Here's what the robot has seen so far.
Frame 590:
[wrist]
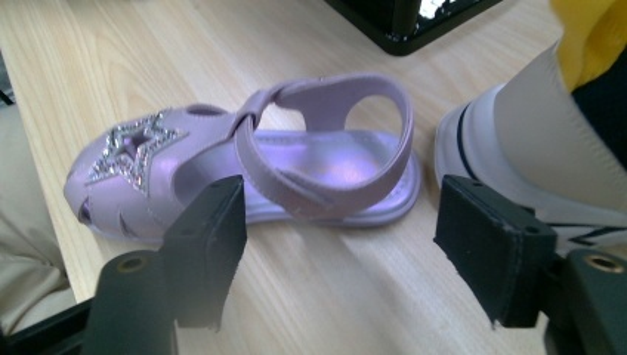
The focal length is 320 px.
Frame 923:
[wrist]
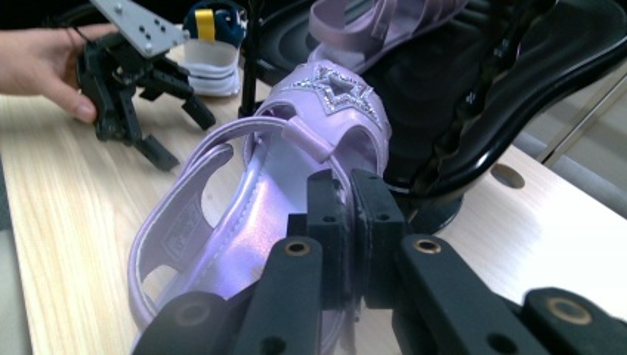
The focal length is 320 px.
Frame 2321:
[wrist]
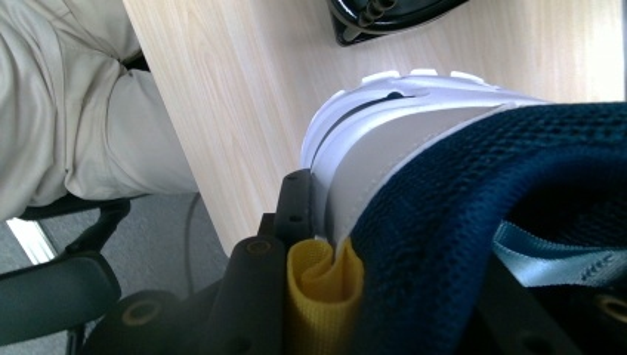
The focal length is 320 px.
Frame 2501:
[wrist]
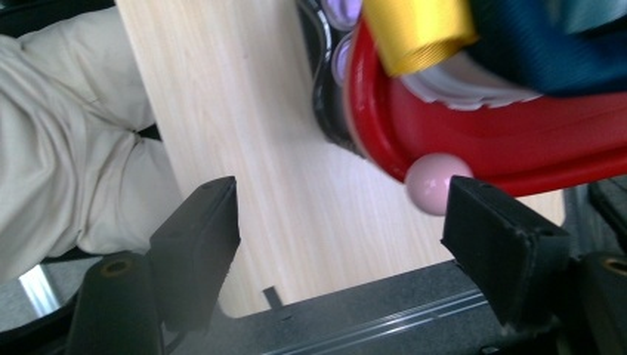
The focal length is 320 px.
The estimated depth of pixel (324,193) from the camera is 50cm.
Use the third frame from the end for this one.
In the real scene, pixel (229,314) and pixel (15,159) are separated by 37cm, point to point.
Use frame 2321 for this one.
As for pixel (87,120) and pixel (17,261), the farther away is pixel (17,261).
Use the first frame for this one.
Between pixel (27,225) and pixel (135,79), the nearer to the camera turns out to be pixel (135,79).
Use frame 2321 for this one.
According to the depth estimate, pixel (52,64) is 43cm from the camera.
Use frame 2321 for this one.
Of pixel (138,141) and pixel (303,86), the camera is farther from pixel (138,141).
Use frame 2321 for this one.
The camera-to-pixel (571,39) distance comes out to 41cm.
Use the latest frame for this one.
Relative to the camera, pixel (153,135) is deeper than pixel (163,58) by 18cm.
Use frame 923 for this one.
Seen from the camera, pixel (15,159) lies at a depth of 31cm.
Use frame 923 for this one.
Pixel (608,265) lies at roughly 35cm from the camera.
